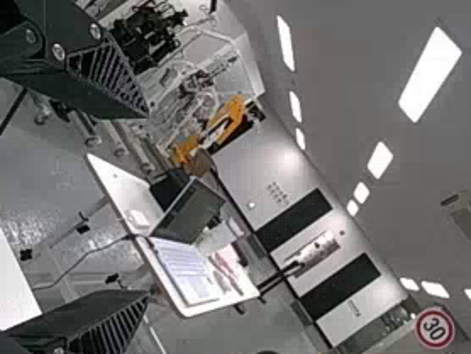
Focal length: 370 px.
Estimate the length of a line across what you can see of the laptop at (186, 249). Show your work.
Actual size: about 34.9 cm
Edge pixels: (185, 300), (189, 183)
Size in the image = sqrt((189 - 185)^2 + (300 - 183)^2) = 117 px
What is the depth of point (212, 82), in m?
4.202
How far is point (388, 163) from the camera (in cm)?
507.1
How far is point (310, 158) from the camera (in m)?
8.714
